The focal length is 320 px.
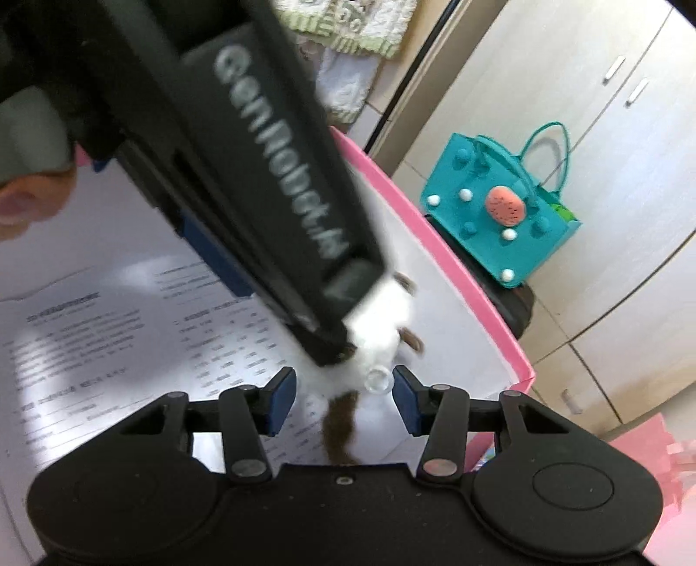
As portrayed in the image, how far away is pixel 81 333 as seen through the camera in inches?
6.31

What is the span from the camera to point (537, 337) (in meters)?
0.795

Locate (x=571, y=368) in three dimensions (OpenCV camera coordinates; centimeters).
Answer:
(64.9, 19.1, 74.4)

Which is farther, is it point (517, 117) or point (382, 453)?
point (517, 117)

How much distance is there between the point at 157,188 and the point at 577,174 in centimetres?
81.5

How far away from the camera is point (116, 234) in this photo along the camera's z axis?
209mm

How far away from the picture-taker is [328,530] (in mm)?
43

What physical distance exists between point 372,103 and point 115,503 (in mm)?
1226

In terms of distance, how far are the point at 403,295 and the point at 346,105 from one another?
1.055m

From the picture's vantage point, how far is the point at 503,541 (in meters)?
0.036

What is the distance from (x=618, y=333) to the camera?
61.3cm

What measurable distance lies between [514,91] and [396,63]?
464 millimetres

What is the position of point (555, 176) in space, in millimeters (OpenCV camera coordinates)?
(505, -296, 610)

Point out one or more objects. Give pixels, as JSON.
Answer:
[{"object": "plush", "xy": [383, 318]}]

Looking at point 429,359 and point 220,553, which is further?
point 429,359

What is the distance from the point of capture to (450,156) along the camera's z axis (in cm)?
60.1

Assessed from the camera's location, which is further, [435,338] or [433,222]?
[433,222]

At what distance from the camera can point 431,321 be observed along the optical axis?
0.613 ft
